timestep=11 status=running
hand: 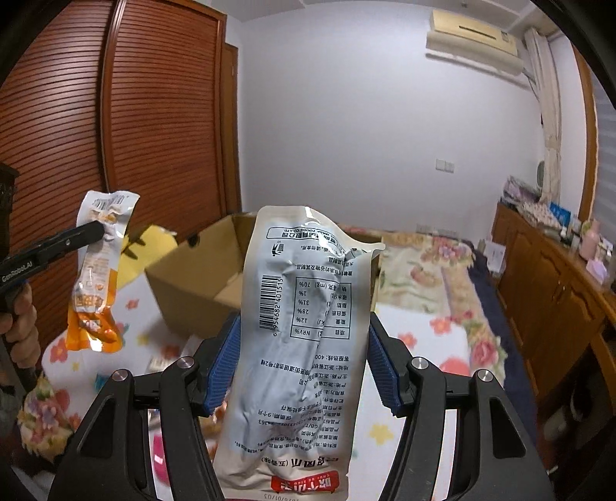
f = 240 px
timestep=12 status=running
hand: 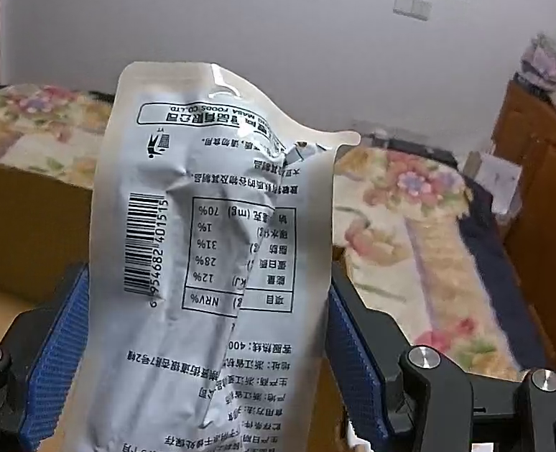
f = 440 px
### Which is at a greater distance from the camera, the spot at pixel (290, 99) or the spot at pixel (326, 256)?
spot at pixel (290, 99)

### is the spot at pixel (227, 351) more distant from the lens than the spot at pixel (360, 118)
No

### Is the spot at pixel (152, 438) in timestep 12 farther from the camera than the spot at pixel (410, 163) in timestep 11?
No

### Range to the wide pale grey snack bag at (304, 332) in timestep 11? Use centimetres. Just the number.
9.7

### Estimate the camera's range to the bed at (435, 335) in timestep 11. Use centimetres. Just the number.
33.7

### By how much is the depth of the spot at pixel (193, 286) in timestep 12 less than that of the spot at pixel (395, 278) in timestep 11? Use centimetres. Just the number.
86.2

